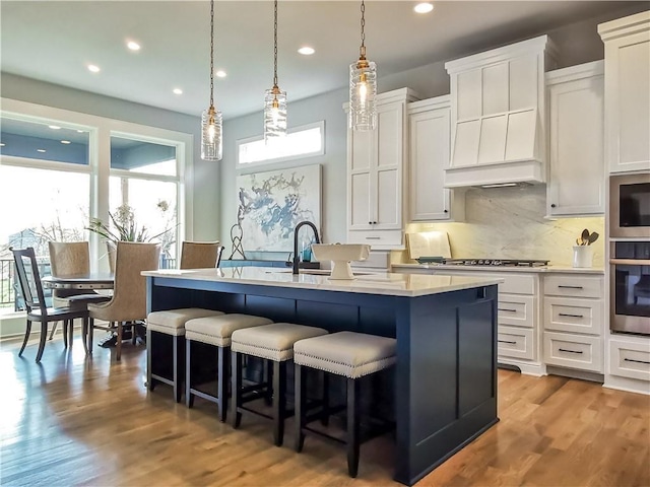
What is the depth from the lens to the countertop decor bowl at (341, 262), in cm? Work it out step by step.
Edge pixels: (312, 251), (370, 251)
Real span across the line of sight: about 32.9 cm
Span in pixels = 370 - 312 = 58 px
Focal length: about 460 px
Depth = focal length * real span / span in pixels = 460 * 32.9 / 58 = 260.9 cm
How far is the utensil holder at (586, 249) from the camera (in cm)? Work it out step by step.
Edge pixels: (587, 228), (577, 267)
Real span across the line of sight: about 34.5 cm
Span in pixels = sqrt((587 - 577)^2 + (267 - 228)^2) = 40 px
Depth = focal length * real span / span in pixels = 460 * 34.5 / 40 = 396.8 cm
